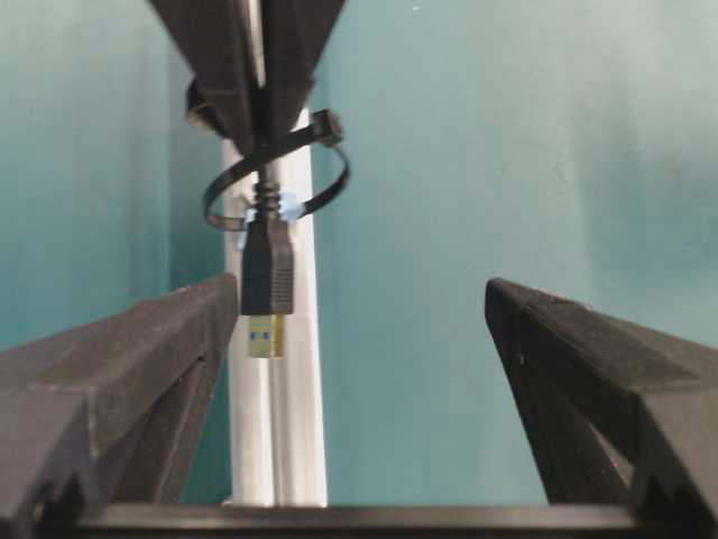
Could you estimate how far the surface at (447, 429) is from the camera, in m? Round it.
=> 0.26 m
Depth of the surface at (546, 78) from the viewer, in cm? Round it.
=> 29 cm
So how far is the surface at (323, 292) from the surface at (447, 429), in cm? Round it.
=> 7 cm
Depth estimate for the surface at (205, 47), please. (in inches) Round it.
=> 7 in
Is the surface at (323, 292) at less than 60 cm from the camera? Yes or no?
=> yes
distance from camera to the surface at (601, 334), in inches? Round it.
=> 4 in
